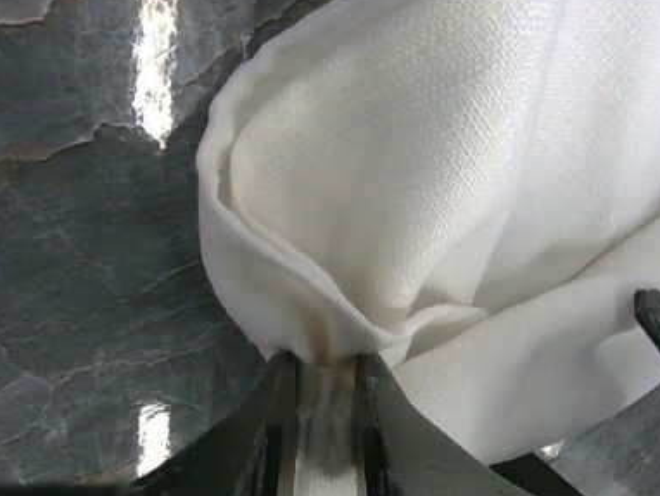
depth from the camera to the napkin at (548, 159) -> 0.172 metres
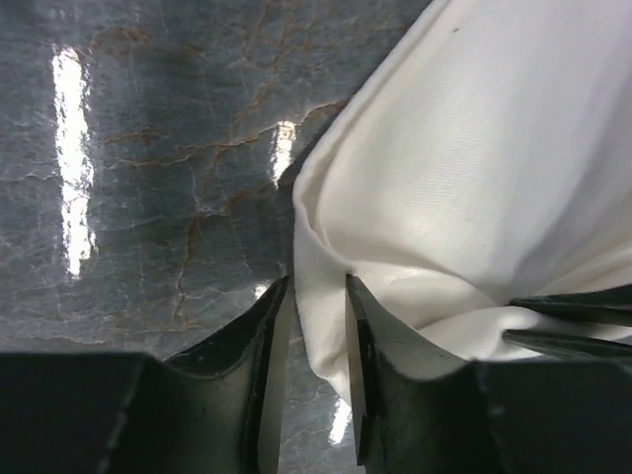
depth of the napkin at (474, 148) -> 0.167 metres
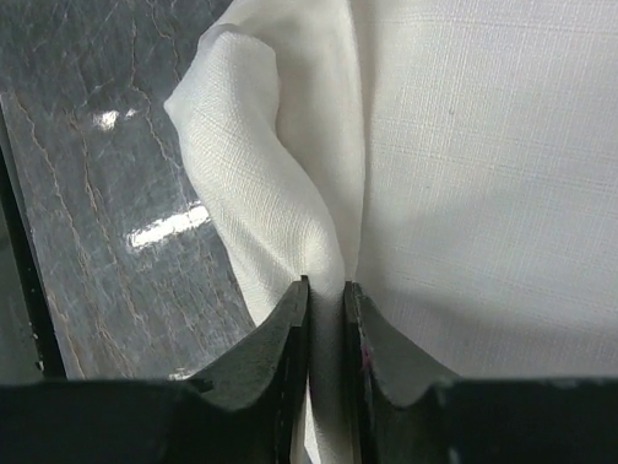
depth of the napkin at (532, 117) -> 0.125 metres
